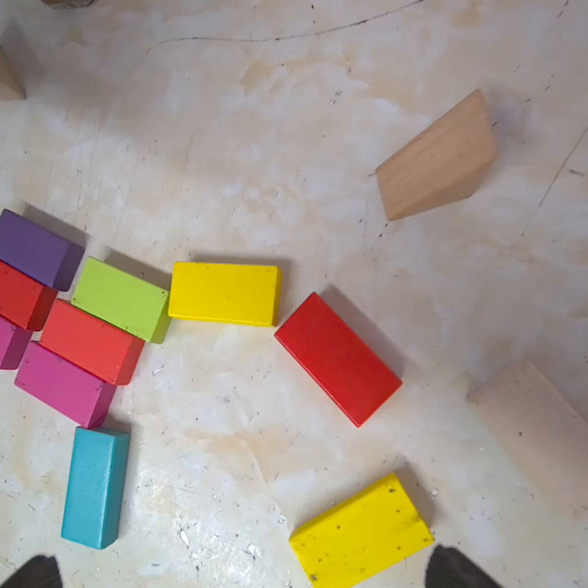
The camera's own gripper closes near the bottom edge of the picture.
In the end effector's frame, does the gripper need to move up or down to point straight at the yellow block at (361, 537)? down
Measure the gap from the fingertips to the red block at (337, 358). 12 cm
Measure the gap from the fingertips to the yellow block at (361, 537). 12 cm
